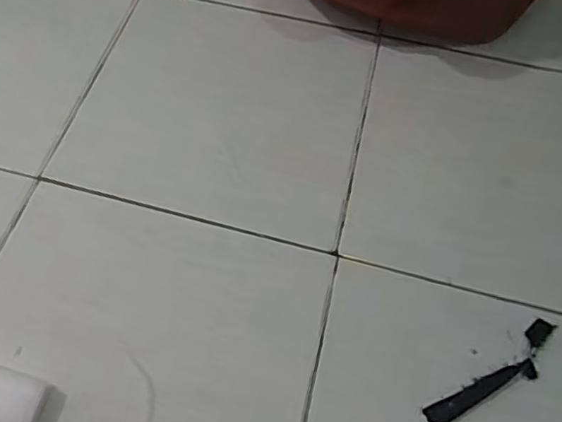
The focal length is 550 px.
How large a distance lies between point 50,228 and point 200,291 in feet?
0.65

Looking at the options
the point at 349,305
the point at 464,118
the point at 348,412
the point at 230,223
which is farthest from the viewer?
the point at 464,118

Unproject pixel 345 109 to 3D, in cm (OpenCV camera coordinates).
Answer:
(8.9, -14.4, 78.8)

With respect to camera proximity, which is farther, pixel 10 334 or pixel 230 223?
pixel 230 223

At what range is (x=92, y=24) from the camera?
873mm

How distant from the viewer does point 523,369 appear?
2.070ft

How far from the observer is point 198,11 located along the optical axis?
0.91 meters

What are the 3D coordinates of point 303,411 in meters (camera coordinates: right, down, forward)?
(0.023, 0.213, 0.592)

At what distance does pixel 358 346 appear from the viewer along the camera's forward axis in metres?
0.62

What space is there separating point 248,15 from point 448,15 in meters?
0.31

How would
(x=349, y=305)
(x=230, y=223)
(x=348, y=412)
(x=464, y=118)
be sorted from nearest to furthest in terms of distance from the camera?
1. (x=348, y=412)
2. (x=349, y=305)
3. (x=230, y=223)
4. (x=464, y=118)

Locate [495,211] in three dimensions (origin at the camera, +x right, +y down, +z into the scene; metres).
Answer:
(0.282, 0.000, 0.761)

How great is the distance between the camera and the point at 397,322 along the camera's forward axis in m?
0.64

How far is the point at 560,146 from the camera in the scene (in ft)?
2.41

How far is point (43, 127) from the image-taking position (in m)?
0.82

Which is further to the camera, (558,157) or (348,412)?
(558,157)

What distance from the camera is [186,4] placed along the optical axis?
2.966 ft

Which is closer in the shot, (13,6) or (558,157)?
(558,157)

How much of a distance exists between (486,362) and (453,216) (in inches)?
9.04

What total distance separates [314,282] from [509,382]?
9.11 inches

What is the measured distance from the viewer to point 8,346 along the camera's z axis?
0.59m

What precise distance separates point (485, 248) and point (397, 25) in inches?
13.54

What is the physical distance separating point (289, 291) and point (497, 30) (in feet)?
1.74
